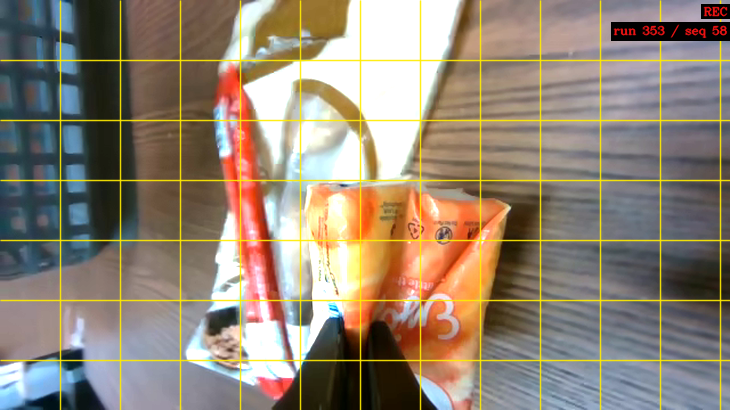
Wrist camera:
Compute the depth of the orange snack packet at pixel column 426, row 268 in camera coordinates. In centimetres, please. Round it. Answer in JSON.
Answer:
{"estimate_cm": 10}
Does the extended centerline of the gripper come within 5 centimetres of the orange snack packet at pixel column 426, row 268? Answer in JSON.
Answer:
{"estimate": true}
